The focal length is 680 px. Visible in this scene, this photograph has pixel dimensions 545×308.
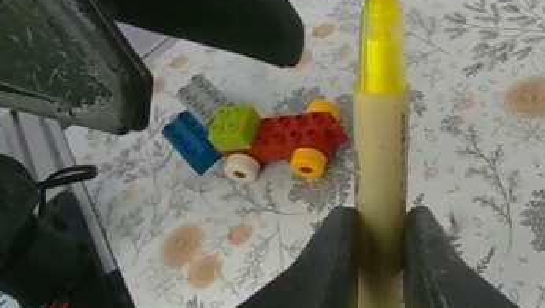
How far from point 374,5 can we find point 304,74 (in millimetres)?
506

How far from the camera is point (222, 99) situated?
59.2cm

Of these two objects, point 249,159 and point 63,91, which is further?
point 249,159

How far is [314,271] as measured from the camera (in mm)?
103

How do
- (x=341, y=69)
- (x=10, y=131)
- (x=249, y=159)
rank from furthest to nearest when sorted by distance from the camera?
1. (x=10, y=131)
2. (x=341, y=69)
3. (x=249, y=159)

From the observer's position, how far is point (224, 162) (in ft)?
2.002

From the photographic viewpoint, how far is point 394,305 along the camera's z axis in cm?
14.9

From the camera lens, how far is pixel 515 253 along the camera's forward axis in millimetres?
418

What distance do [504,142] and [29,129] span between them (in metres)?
0.545

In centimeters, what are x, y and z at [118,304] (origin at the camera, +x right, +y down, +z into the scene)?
(-11.9, 11.9, 57.2)

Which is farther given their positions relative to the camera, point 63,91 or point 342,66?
point 342,66

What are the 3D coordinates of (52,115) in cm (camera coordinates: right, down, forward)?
(-4.4, -0.8, 14.7)

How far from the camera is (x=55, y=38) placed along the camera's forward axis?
0.455 ft

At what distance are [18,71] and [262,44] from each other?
2.41 inches

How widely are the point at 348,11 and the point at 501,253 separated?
31.2 cm

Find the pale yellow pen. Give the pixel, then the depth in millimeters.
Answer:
[380, 112], 126 millimeters

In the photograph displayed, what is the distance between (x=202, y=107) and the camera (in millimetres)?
606

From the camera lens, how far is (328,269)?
103mm
